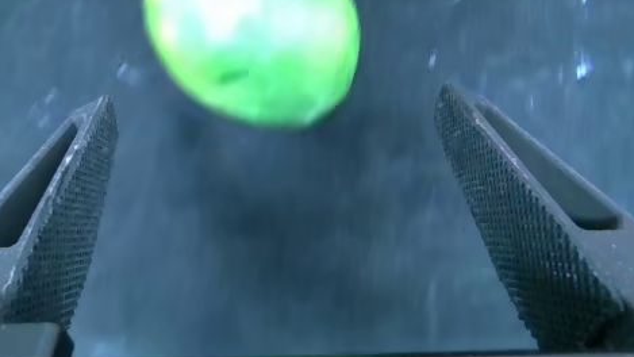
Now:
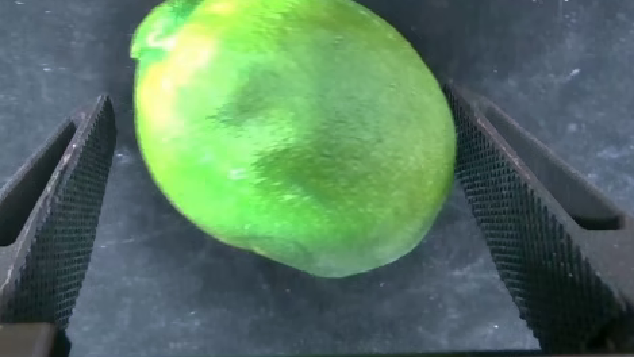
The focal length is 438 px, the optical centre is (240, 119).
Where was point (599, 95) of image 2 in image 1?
[478, 12]
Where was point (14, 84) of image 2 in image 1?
[54, 17]
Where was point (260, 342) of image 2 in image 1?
[245, 233]
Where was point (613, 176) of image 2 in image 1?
[500, 77]
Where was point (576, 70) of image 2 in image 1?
out of view
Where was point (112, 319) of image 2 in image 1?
[127, 215]
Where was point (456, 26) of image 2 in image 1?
out of view
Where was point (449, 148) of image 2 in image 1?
[349, 15]
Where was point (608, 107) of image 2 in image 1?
[487, 22]
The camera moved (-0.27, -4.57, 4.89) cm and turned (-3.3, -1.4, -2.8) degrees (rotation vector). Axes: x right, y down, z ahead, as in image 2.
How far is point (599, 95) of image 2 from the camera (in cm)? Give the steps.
In image 1: (478, 12)
Lens distortion: small
Corrected for the turn = (478, 12) rotated by (3.3, 1.4, 2.8) degrees = (502, -4)
Shift in y = -4 - 95 = -99 px
Pixels from centre = -4 - 119 = -123 px
Depth = (focal length · move down - pixels from centre · move ahead) / shift = (438 · (-4.57) - (-123) · 4.89) / (-99) = (-2001.66 - (-601.47)) / (-99) = -1400.19 / (-99) = 14.1 cm
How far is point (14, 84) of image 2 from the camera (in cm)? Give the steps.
In image 1: (54, 17)
Lens distortion: small
Corrected for the turn = (54, 17) rotated by (3.3, 1.4, 2.8) degrees = (70, -18)
Shift in y = -18 - 84 = -102 px
Pixels from centre = -18 - 119 = -137 px
Depth = (focal length · move down - pixels from centre · move ahead) / shift = (438 · (-4.57) - (-137) · 4.89) / (-102) = (-2001.66 - (-669.93)) / (-102) = -1331.73 / (-102) = 13.1 cm
